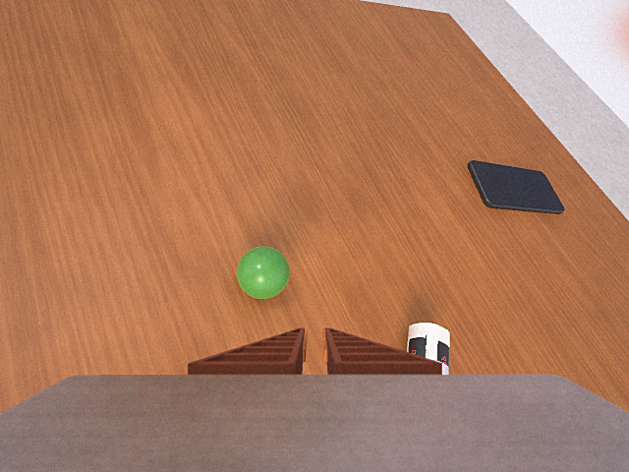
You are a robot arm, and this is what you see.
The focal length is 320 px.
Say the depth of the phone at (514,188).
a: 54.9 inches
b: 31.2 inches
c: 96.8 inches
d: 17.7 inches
d
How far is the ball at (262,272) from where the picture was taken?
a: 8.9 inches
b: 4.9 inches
a
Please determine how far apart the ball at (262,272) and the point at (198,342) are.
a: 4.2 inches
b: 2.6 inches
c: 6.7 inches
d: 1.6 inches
b
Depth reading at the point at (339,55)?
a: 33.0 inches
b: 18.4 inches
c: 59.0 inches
b
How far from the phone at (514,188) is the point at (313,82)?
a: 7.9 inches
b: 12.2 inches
b
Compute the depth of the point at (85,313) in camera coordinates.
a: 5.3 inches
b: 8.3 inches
b
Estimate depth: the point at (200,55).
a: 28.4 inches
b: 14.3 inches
b
